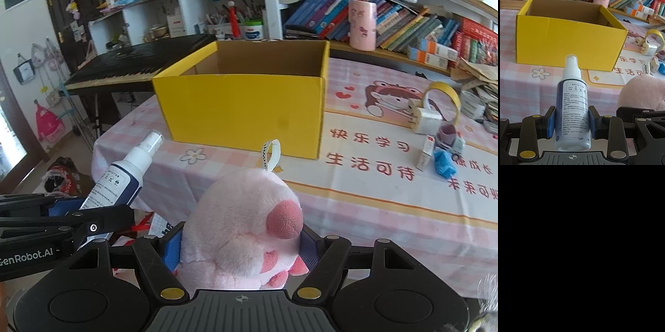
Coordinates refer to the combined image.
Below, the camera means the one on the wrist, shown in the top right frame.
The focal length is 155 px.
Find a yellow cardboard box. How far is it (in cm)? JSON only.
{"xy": [569, 45], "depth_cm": 32.5}
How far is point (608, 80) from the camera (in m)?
0.356
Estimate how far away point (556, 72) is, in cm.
33.9
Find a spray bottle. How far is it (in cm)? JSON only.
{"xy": [572, 111], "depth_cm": 12.7}
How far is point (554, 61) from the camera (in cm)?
34.6
